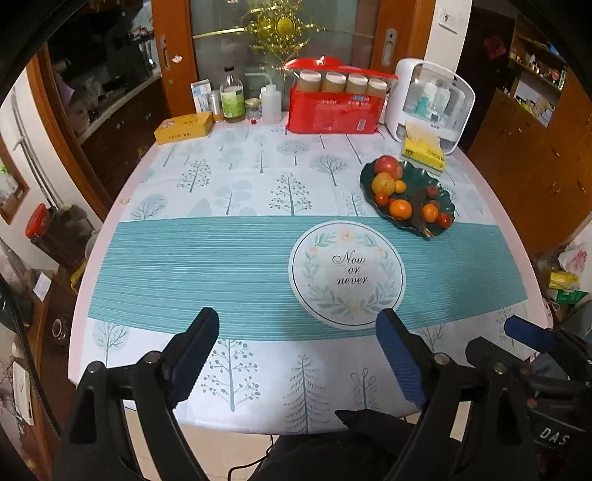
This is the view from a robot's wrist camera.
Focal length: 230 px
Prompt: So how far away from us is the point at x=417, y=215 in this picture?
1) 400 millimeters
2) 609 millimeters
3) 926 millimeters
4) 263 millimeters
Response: 1)

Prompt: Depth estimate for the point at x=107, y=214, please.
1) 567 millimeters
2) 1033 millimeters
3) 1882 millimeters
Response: 2)

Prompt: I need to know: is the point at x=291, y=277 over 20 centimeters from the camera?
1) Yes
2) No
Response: 1)

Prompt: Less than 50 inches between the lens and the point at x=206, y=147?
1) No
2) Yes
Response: 2)

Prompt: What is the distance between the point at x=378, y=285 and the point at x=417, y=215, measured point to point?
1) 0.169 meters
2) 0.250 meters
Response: 1)

